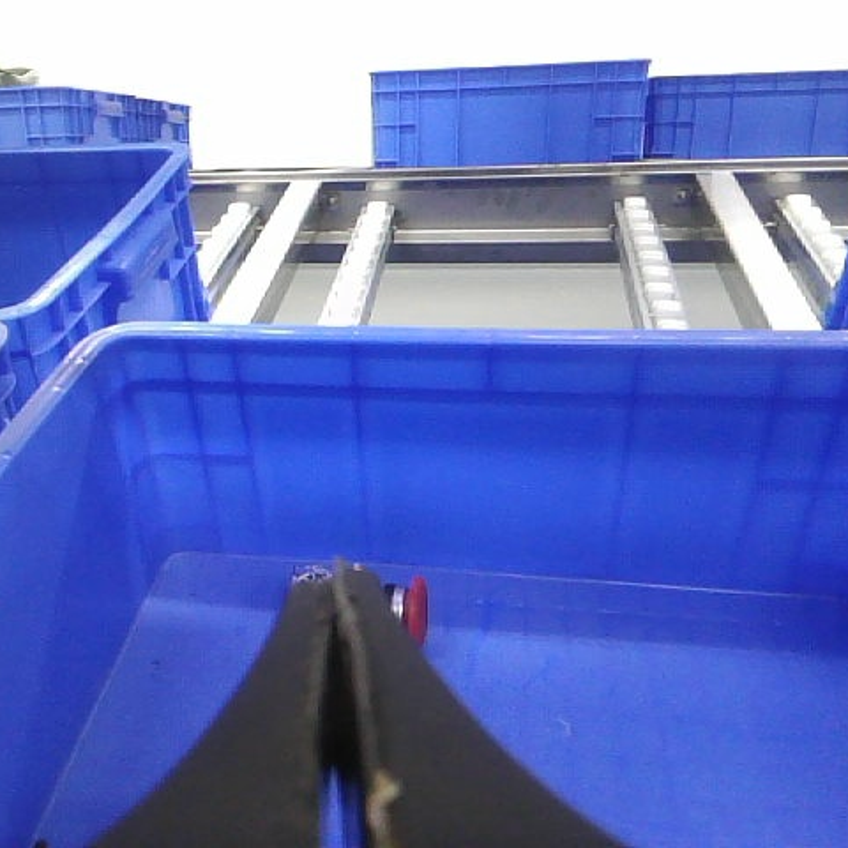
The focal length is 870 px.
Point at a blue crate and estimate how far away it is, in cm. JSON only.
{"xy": [529, 113], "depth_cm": 138.1}
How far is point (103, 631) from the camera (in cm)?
46.9
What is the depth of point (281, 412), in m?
0.477
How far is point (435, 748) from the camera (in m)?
0.074
